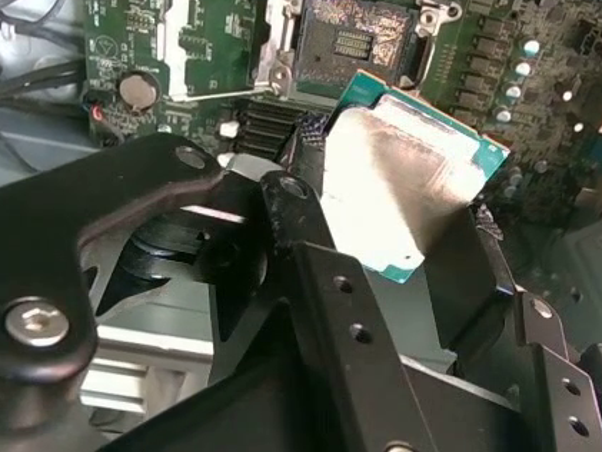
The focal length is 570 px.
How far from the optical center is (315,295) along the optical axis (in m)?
0.08

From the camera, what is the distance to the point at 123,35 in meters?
0.31

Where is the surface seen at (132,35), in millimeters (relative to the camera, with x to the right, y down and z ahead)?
(-90, -103, 313)

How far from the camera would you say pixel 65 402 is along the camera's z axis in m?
0.06

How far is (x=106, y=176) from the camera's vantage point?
9.1 centimetres

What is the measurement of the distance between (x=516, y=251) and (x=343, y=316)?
280 mm

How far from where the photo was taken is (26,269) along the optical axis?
70mm

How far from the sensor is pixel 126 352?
0.777 feet

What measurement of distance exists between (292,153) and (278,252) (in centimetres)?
4.5

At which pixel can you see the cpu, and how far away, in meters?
[395,185], 0.141 meters

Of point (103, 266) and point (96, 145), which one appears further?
point (96, 145)

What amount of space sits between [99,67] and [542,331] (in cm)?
29.2

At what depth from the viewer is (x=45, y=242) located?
0.245 ft

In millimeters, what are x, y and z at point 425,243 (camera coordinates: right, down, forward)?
(32, 5, 146)

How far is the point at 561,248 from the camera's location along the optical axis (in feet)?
1.02

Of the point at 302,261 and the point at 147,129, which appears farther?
the point at 147,129

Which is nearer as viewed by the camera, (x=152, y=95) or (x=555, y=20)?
(x=555, y=20)
